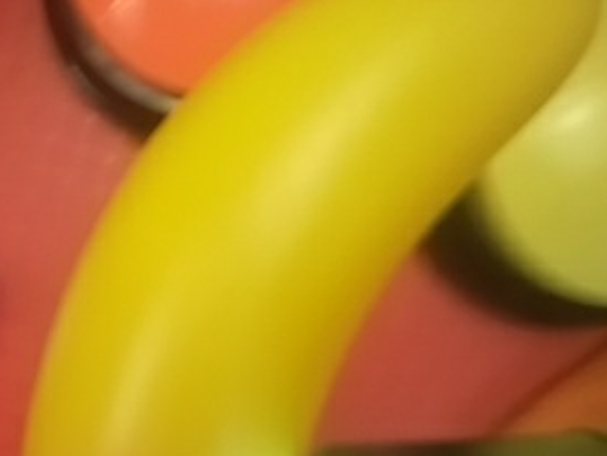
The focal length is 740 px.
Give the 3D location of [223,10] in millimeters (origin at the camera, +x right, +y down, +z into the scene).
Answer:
(-17, -46, 159)

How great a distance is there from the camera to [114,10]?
155 millimetres

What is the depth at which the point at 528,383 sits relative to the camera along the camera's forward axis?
205mm

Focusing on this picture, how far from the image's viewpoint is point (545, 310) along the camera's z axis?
0.206 m

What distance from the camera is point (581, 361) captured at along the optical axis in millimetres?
203

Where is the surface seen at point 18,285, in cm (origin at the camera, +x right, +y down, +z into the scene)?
(-7.3, 1.4, 18.2)

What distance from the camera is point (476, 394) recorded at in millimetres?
203

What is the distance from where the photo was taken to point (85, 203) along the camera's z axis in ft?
0.609

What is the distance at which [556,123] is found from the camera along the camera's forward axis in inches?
6.72

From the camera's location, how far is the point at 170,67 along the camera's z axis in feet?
0.517

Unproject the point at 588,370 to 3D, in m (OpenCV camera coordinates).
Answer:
(0.073, 0.036, 0.198)

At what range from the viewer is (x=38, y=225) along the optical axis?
18.3 centimetres
